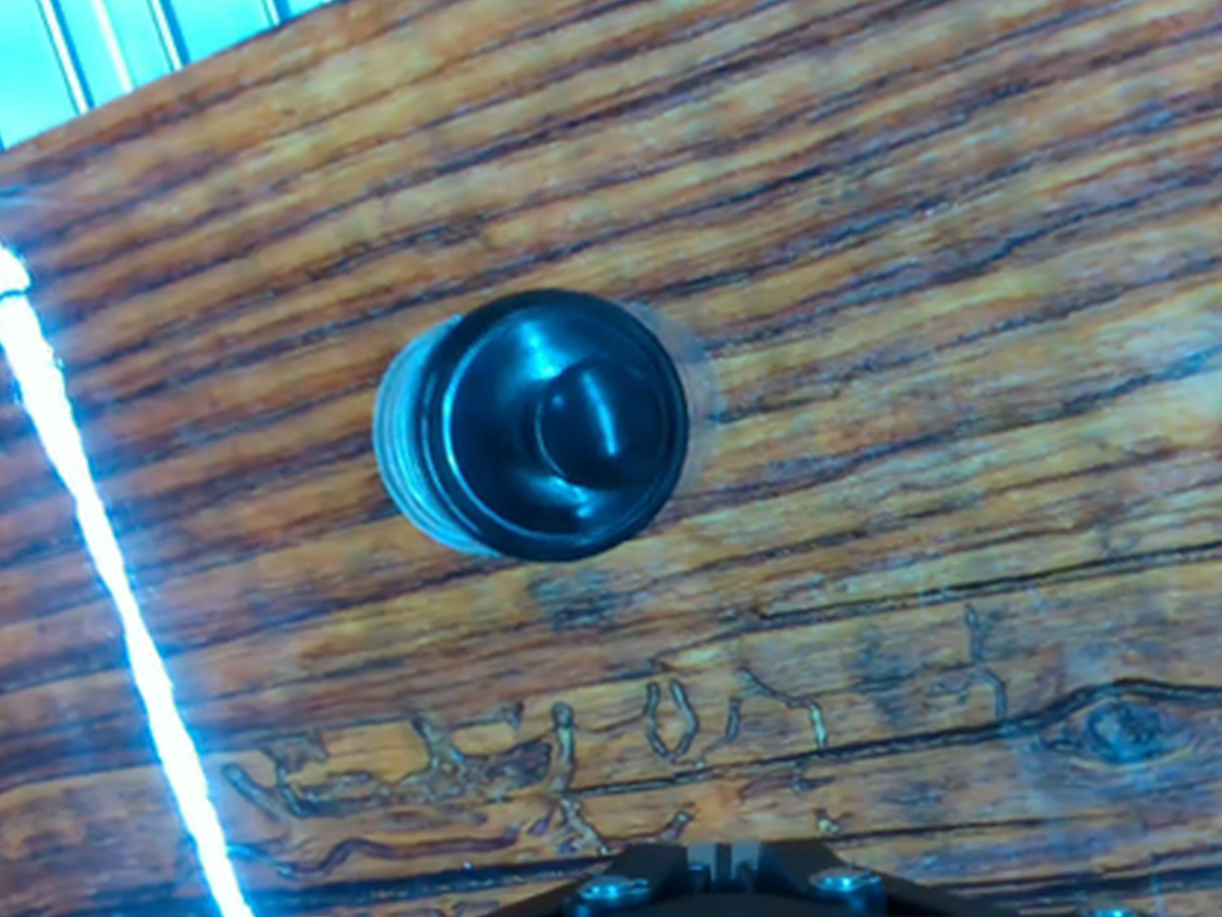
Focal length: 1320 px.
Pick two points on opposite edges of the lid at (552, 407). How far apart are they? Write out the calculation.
Physical size ≈ 6.1 cm
Edge pixels: (552, 292), (552, 559)
Size in pixels = 559 - 292 = 267 px
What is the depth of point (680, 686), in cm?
42.7
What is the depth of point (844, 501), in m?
0.404
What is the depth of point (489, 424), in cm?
30.0
